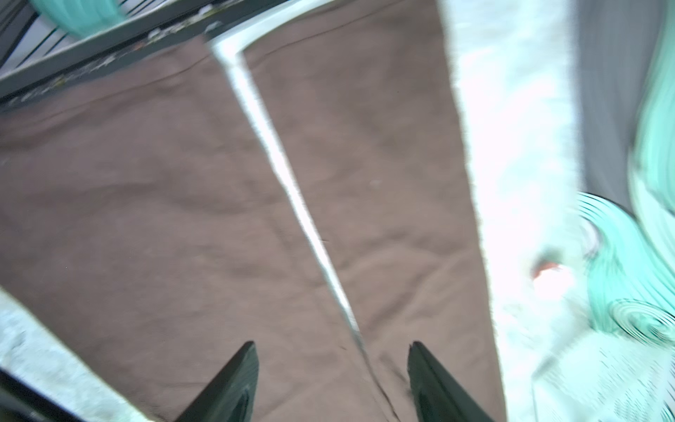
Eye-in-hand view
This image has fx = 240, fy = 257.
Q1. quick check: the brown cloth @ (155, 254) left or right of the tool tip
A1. left

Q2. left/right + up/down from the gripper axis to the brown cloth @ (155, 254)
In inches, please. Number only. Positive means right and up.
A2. [-6.2, -1.4]

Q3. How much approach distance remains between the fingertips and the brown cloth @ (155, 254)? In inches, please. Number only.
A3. 4.6

